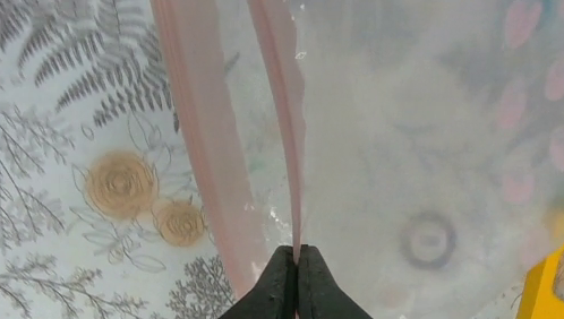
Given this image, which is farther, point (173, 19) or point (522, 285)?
point (522, 285)

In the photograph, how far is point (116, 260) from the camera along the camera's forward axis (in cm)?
28.7

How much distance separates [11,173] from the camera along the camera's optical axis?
0.280m

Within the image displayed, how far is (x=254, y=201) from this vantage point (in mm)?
302

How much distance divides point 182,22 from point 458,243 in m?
0.226

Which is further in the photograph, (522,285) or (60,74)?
(522,285)

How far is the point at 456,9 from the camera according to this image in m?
0.329

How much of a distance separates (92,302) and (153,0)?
0.592ft

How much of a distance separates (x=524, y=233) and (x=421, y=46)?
5.82 inches

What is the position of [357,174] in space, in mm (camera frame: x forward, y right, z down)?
(313, 49, 10)

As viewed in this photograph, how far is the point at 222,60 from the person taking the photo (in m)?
0.301

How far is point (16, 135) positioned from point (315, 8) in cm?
19.1

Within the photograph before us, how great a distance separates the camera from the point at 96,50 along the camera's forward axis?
290 mm

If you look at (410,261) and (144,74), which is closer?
(144,74)

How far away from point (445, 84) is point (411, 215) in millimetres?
90

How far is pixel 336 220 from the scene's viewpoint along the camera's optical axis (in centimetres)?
31.0

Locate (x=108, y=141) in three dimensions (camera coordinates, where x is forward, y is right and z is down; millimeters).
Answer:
(289, -100, -10)

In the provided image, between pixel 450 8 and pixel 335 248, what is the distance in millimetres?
176

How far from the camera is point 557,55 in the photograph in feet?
1.117

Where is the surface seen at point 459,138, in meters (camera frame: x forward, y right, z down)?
(0.326, 0.119, -0.014)

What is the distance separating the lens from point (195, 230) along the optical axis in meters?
0.296
